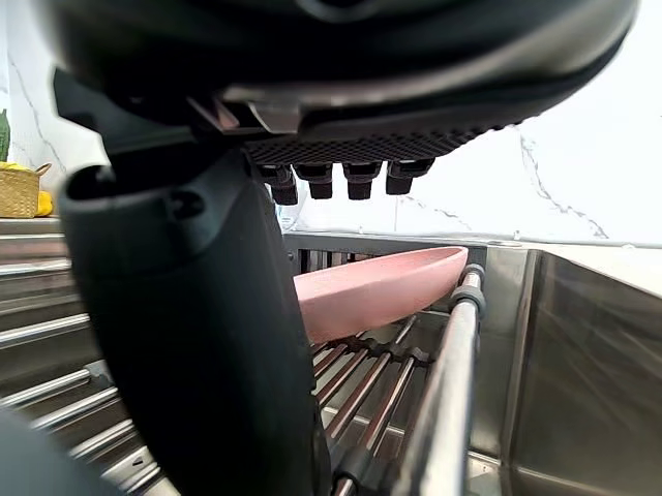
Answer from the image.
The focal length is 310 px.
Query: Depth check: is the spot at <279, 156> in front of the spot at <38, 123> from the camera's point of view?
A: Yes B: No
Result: A
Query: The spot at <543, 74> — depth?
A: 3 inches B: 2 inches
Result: B
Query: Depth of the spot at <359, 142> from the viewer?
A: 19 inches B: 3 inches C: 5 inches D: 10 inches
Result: B
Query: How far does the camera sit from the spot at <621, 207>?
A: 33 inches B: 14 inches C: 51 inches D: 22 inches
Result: B
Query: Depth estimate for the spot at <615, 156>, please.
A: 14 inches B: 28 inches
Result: A
